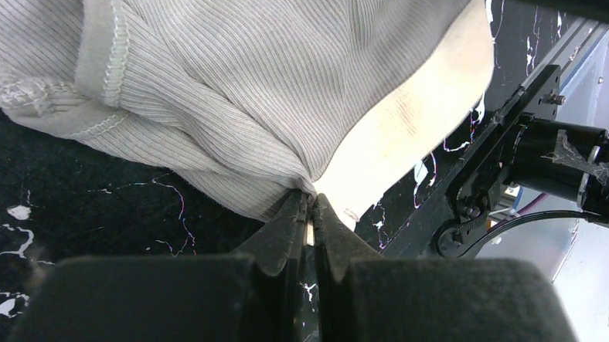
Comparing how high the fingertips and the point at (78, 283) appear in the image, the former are higher.
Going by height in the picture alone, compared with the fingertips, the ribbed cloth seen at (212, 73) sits higher.
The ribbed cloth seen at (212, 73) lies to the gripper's left.
